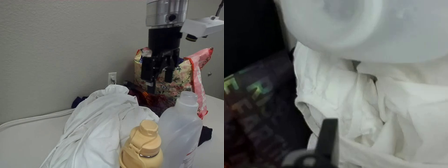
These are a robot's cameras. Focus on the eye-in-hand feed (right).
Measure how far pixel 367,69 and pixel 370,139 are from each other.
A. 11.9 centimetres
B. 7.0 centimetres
B.

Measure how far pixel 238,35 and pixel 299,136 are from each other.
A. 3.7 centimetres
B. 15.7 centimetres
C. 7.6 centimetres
B.

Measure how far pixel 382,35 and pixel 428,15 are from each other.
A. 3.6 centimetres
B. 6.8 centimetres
A.

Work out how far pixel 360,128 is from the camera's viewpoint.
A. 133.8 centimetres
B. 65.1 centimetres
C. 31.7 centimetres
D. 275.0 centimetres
C.

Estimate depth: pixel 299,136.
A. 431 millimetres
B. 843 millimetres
A.

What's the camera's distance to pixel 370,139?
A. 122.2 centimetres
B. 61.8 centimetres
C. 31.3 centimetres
C.

